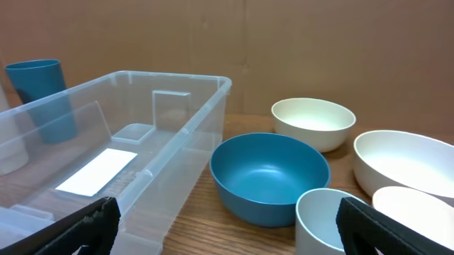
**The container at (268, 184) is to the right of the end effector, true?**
Yes.

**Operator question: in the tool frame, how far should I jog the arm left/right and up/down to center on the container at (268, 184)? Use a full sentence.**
The gripper should go 2.7 inches to the right and 6.8 inches down.

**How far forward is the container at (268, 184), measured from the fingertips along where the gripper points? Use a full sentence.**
Moving straight along its axis, the tool tip reaches the level of the container at (268, 184) after 9.1 inches.

